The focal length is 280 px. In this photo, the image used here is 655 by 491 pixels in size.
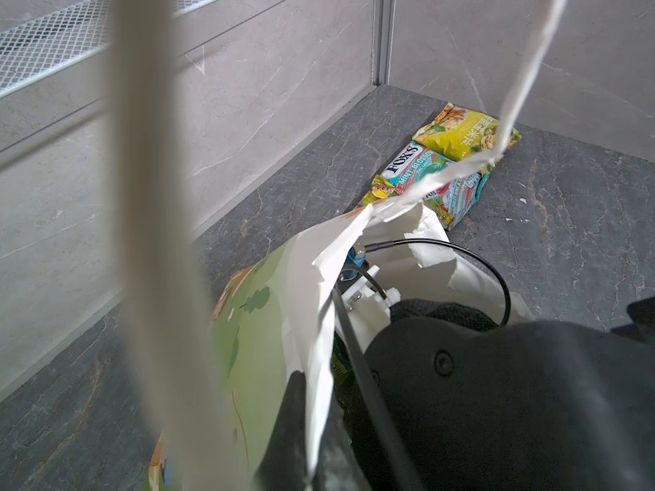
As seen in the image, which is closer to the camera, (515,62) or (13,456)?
(13,456)

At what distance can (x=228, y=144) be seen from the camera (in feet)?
1.527

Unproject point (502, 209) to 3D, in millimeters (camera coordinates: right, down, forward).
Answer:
(270, -54, 444)

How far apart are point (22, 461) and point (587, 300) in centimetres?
69.3

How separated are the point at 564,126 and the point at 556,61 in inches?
4.71

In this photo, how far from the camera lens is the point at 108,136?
0.325m

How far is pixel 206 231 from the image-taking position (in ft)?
1.535

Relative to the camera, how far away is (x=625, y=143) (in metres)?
0.524

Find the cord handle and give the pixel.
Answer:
(154,213)

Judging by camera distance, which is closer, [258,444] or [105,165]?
[258,444]

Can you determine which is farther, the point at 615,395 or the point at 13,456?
the point at 13,456

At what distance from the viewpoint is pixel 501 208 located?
17.53 inches

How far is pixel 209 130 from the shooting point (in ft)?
1.401

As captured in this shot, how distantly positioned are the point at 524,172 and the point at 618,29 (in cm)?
23.5

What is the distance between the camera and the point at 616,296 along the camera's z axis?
360 mm

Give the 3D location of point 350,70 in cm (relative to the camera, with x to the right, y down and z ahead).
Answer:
(5.0, -38.0, 62.5)

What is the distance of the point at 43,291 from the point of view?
0.346 metres

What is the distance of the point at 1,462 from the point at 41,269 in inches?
8.28
